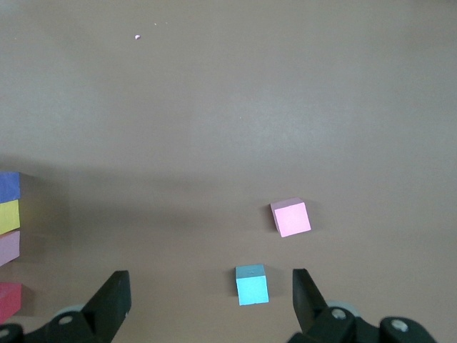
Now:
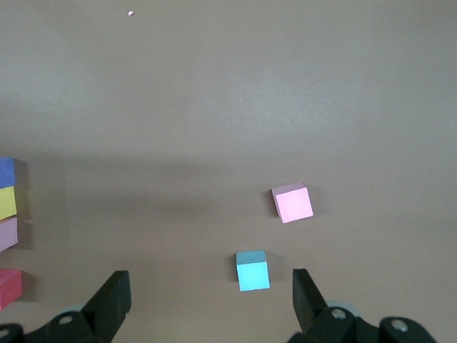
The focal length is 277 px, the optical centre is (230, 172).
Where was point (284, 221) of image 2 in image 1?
[283, 235]
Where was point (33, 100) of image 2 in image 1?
[41, 117]
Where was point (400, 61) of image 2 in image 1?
[392, 82]
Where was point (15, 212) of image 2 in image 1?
[18, 225]
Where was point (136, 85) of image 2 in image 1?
[141, 103]
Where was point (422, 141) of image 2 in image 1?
[414, 158]
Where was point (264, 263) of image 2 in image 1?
[263, 277]
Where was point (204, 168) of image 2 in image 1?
[205, 184]
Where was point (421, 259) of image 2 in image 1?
[418, 273]
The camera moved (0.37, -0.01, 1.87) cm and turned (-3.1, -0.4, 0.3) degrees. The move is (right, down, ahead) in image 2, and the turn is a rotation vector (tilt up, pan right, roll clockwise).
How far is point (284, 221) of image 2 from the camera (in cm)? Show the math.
Same point in image 1: (283, 235)
Lens distortion: small
With the camera's turn undone = (283, 235) rotated by (3.1, 0.4, -0.3) degrees = (285, 219)
Shift in y = 219 - 221 = -2 px, too small to triangulate
Depth ~ 54.4 cm
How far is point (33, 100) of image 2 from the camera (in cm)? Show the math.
Same point in image 1: (41, 117)
Lens distortion: small
With the camera's turn undone = (41, 117) rotated by (3.1, 0.4, -0.3) degrees = (41, 103)
Shift in x = 41 - 33 = 8 px, too small to triangulate
Depth ~ 56.6 cm
